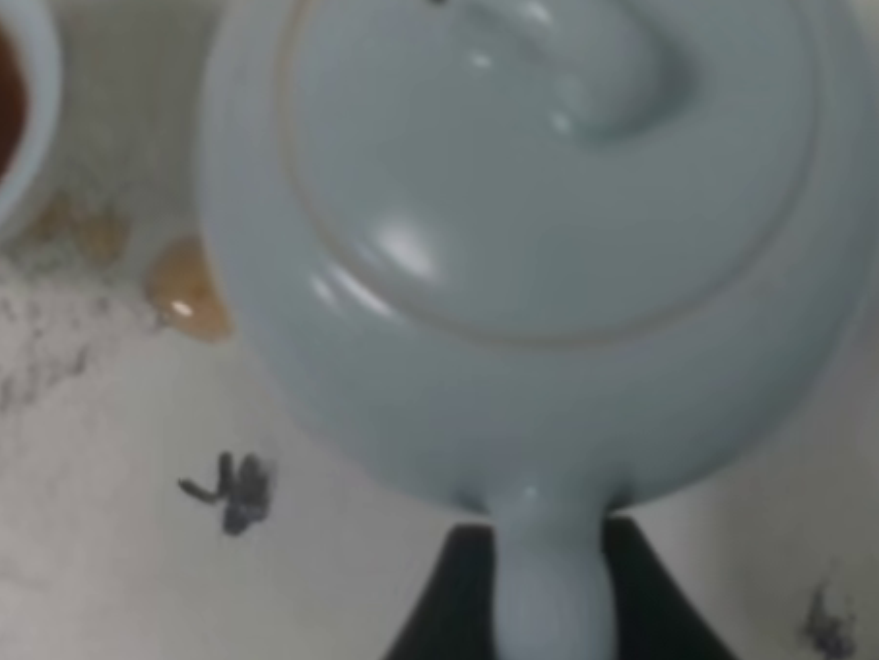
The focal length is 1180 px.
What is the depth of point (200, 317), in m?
0.201
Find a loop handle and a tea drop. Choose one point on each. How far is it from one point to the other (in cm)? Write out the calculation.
Loop handle: at (555, 626), depth: about 9.2 cm
Tea drop: at (187, 290), depth: about 20.2 cm
Difference across the image: about 6.2 cm
Depth difference = 20.2 - 9.2 = 11.0 cm
Total distance = sqrt(difference across the image^2 + depth difference^2) = sqrt(6.2^2 + 11.0^2) = 12.6 cm
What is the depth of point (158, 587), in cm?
10.6
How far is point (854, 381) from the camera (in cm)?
19.8
